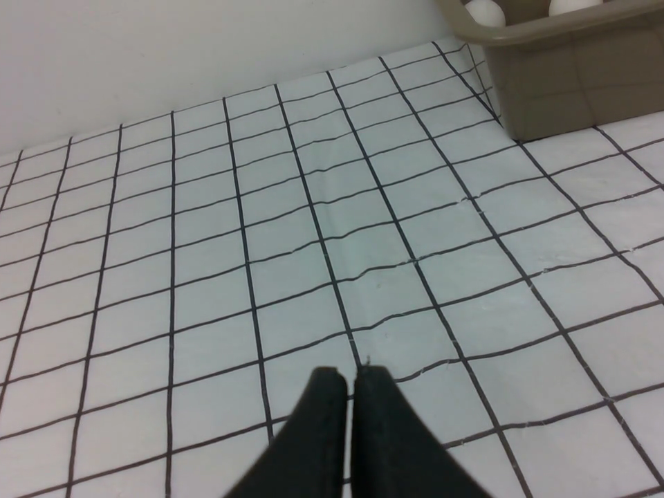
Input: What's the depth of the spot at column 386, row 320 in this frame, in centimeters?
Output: 32.4
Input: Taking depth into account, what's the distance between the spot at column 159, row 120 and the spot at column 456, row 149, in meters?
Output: 0.271
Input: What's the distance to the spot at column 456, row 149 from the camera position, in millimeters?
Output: 433
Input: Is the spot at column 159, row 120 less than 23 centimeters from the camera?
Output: nope
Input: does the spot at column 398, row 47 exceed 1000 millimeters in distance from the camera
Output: nope
